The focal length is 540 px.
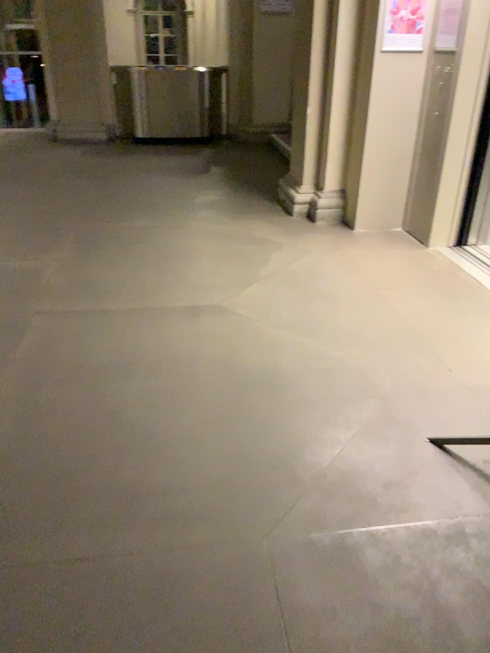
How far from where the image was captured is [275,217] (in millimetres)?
4820

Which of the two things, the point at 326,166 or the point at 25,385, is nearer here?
the point at 25,385

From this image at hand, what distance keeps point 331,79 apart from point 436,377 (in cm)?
286

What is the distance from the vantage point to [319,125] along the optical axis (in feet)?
15.1

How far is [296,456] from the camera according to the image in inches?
81.0

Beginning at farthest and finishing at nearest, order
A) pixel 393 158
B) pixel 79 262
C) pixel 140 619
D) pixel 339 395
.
pixel 393 158 > pixel 79 262 > pixel 339 395 > pixel 140 619

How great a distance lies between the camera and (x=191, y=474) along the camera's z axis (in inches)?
77.2

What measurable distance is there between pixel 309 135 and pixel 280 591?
156 inches

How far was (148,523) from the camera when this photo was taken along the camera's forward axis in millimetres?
1761

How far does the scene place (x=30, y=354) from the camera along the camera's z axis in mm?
2672

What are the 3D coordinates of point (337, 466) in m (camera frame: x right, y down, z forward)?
(0.34, 0.54, 2.01)

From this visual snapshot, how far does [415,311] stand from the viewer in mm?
3184

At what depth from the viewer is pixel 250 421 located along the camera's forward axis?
2.24 metres

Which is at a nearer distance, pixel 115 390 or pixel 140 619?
pixel 140 619

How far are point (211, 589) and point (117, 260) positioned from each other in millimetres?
2668

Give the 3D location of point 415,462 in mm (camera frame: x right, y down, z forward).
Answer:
(641, 530, 2029)

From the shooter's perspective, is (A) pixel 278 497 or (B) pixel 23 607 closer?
(B) pixel 23 607

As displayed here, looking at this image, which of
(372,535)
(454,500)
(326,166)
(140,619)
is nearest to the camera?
(140,619)

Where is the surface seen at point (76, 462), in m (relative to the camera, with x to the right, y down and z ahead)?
(-0.62, 0.52, 2.00)

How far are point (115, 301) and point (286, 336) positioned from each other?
41.9 inches

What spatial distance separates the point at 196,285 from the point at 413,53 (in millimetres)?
2360

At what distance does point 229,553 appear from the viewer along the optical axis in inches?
65.3

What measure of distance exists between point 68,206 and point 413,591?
4.36 metres
